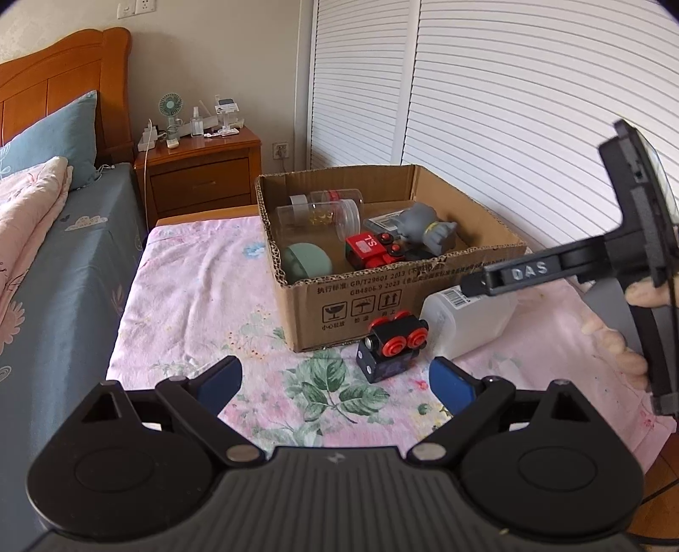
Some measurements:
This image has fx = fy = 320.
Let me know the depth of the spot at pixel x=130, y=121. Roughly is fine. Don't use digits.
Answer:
thirty-nine inches
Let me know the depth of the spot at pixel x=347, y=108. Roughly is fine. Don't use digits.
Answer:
forty-two inches
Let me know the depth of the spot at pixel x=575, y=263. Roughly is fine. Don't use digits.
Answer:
six inches
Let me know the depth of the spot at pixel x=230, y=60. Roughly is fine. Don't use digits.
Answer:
forty-three inches
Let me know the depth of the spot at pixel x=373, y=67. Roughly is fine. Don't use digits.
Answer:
thirty-three inches
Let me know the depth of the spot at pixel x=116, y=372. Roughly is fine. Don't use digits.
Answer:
nine inches
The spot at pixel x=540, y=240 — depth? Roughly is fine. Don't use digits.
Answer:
twenty inches
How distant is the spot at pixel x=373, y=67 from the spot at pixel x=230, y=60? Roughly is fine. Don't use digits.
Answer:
twenty-eight inches
